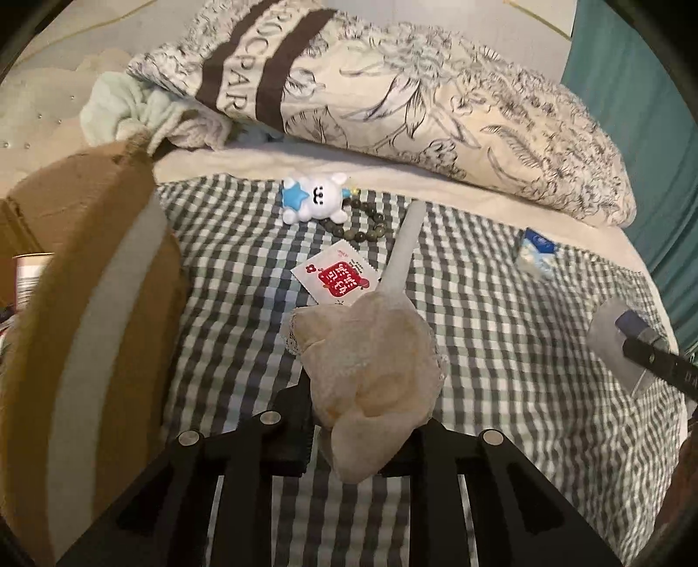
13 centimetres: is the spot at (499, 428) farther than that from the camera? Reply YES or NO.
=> YES
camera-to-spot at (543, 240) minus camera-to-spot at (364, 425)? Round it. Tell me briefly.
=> 21 centimetres behind.
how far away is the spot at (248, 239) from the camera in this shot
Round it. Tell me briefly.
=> 26 centimetres, roughly.
